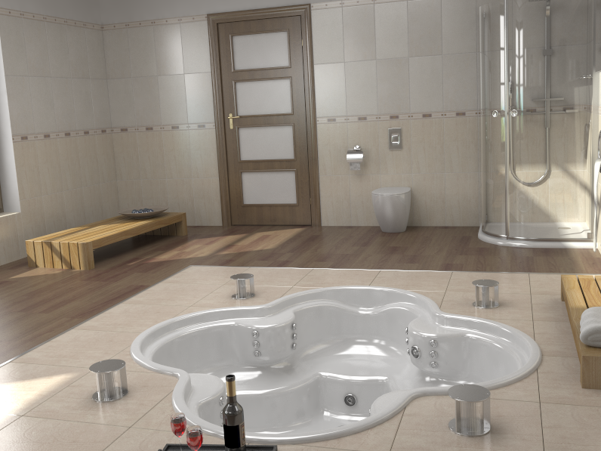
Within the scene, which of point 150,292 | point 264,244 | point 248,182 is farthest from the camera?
point 248,182

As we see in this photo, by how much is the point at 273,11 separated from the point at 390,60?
4.04ft

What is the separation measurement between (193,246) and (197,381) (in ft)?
9.68

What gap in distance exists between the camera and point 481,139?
5.56 m

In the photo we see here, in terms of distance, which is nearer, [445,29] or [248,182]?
[445,29]

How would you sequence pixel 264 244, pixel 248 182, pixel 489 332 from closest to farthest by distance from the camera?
pixel 489 332
pixel 264 244
pixel 248 182

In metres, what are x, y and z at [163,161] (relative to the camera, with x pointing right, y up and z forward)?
(-1.44, 0.68, 7.04)

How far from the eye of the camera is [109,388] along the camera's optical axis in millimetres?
2843

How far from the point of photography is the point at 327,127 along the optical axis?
21.1ft

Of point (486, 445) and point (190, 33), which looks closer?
point (486, 445)

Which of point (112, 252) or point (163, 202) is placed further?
point (163, 202)

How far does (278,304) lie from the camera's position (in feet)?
13.3

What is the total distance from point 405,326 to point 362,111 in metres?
2.80

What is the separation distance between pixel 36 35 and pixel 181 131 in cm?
164

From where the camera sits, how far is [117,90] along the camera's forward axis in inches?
278

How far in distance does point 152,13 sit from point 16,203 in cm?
238

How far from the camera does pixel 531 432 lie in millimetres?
2373

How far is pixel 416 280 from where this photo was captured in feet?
14.6

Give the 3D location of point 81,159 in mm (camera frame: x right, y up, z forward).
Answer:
(-2178, 655, 6670)

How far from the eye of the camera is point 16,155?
5791 mm

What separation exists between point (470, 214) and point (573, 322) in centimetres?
319

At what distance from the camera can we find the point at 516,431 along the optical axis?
93.8 inches

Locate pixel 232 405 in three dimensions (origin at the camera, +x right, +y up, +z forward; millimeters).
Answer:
(-224, -588, 2209)
